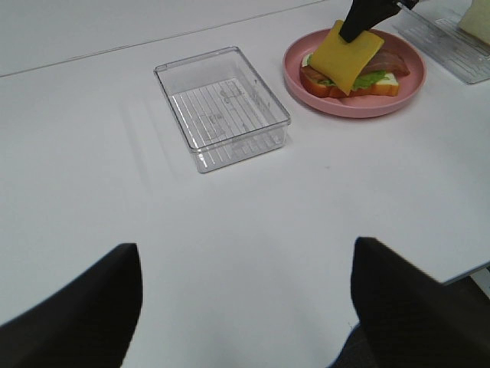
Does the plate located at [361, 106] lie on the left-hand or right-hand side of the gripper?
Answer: right
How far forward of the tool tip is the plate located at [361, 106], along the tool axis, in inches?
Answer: approximately 16.0 in
